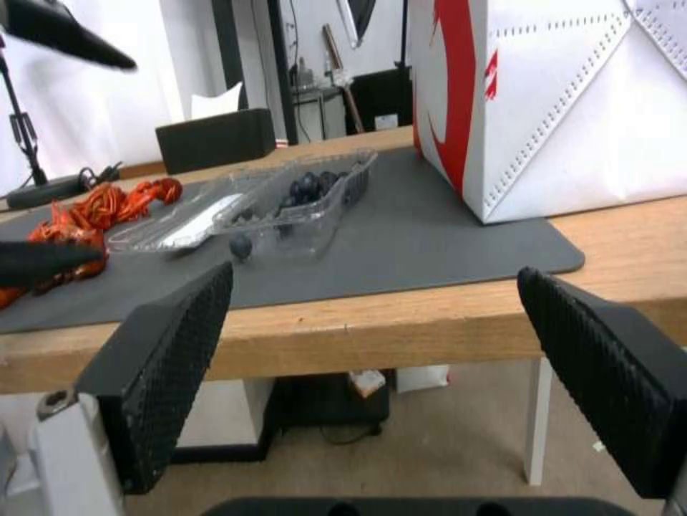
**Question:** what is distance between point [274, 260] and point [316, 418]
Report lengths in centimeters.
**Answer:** 96 centimeters

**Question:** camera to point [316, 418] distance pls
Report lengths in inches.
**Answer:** 45 inches

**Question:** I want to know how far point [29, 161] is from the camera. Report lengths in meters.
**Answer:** 0.73 meters

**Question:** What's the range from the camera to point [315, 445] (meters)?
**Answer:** 1.10 meters

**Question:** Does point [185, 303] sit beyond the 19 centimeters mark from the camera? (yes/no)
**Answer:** No

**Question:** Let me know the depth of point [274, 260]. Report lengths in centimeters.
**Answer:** 26 centimeters

